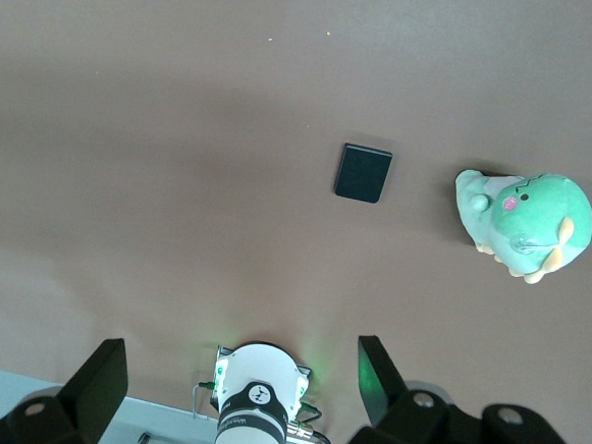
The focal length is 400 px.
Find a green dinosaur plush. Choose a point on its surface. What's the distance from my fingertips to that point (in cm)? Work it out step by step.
Where the fingertips would meet: pixel (242, 344), depth ≈ 16.4 cm
Green dinosaur plush: pixel (524, 222), depth ≈ 45.4 cm
Forward = object depth - fingertip depth = 45.4 - 16.4 = 29.0 cm
Right of the fingertips ≈ 30.8 cm
Down from the fingertips ≈ -3.5 cm
Distance = sqrt(forward^2 + right^2 + down^2) = sqrt(29.0^2 + 30.8^2 + (-3.5)^2) = 42.4 cm
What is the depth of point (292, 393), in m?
0.720
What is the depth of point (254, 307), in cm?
74.5
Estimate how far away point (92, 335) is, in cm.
82.3
